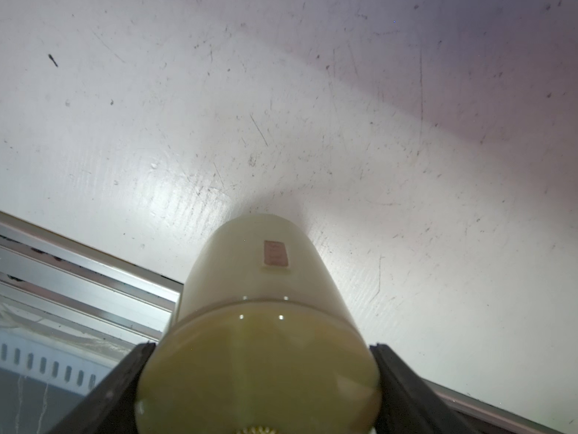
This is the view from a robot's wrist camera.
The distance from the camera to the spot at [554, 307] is 8.4 inches.
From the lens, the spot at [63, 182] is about 6.2 inches away.
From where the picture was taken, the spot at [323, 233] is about 7.2 inches away.
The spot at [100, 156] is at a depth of 6.1 inches.
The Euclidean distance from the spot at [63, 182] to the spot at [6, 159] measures 1.5 inches.
